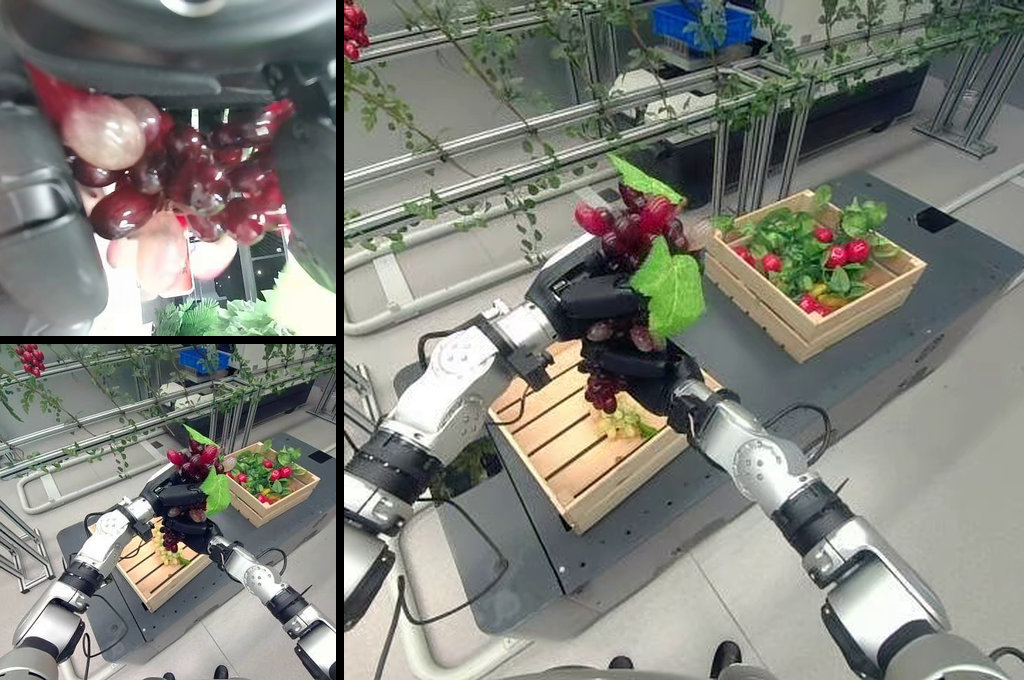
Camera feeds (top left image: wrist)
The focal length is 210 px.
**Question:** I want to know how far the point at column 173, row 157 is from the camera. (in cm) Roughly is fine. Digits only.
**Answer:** 9

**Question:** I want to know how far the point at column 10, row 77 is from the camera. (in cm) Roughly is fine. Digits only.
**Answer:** 6

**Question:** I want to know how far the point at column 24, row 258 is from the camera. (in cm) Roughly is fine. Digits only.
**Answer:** 7

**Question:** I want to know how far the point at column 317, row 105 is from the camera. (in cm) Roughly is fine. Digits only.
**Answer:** 6

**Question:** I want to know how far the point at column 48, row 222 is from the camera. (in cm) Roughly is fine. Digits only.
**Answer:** 7

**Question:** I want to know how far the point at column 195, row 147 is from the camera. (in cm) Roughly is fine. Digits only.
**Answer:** 9

